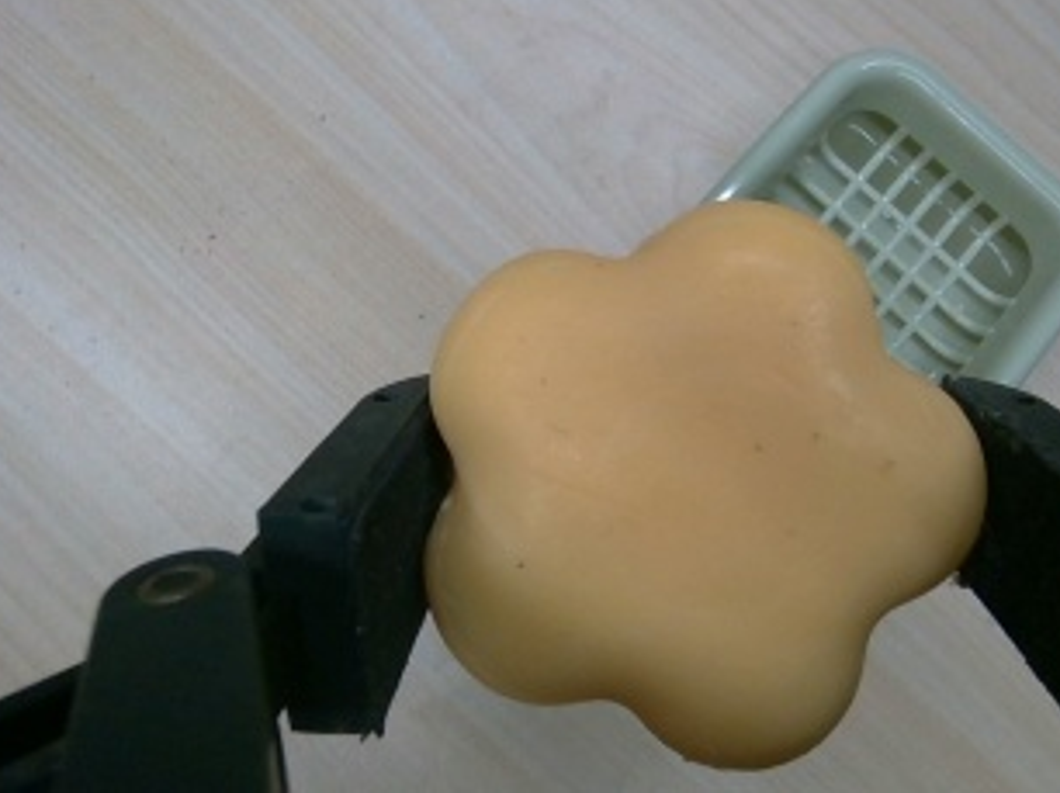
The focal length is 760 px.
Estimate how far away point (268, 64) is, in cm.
20.2
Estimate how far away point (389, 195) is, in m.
0.202
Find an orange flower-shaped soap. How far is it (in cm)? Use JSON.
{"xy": [698, 483], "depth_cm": 7.5}
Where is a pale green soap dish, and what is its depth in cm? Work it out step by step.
Pixel: (930, 206)
Edges: (787, 108), (1057, 331)
Size in the image = √((1057 - 787)² + (331 - 108)²) = 350 px
Physical size ≈ 8.5 cm
Depth = focal length · physical size / size in the image = 760 · 8.5 / 350 = 18.5 cm
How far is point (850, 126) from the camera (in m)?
0.199
